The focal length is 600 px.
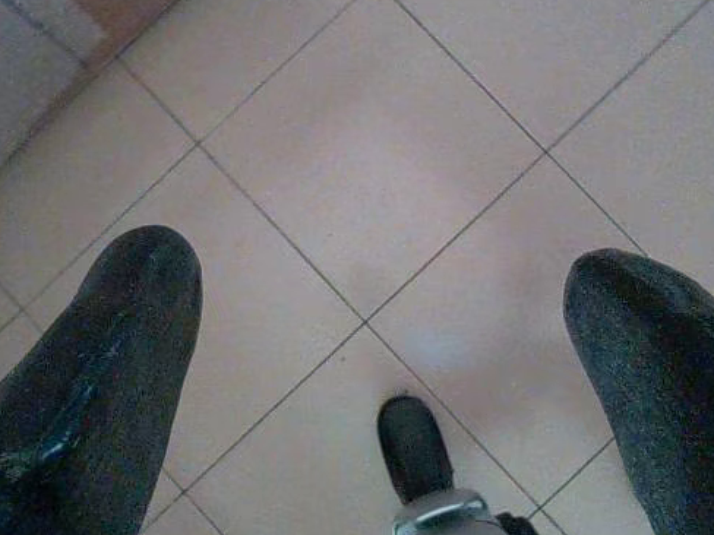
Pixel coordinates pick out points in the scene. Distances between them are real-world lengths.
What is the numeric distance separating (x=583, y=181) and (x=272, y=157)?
0.363 metres

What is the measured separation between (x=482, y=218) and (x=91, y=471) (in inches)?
25.74

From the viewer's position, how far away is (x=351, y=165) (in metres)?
0.692

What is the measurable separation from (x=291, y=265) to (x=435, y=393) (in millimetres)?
221

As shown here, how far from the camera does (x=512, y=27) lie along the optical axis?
0.690 metres

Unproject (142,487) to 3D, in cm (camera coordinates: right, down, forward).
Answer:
(-2.7, 2.8, 7.7)

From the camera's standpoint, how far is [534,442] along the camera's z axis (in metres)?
0.670

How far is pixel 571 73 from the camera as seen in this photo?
0.688m

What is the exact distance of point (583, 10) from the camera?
68.5 cm

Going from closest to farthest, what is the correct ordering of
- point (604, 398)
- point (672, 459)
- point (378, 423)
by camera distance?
point (672, 459) < point (604, 398) < point (378, 423)

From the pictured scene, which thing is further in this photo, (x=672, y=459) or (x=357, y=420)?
(x=357, y=420)

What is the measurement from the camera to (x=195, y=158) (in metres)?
0.701

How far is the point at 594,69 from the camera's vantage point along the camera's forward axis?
687 millimetres

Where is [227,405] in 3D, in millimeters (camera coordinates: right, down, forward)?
(-150, 160, 696)

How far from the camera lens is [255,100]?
0.699 meters

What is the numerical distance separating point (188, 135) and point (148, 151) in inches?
2.02

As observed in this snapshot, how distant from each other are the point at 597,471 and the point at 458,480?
153mm

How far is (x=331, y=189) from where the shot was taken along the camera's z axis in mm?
694

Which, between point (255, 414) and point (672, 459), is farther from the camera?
point (255, 414)

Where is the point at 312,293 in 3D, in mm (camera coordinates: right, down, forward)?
(-52, 29, 693)

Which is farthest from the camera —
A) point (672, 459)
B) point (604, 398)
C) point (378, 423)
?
point (378, 423)

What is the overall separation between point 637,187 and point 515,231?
15.2 centimetres

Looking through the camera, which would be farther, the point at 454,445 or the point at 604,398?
the point at 454,445
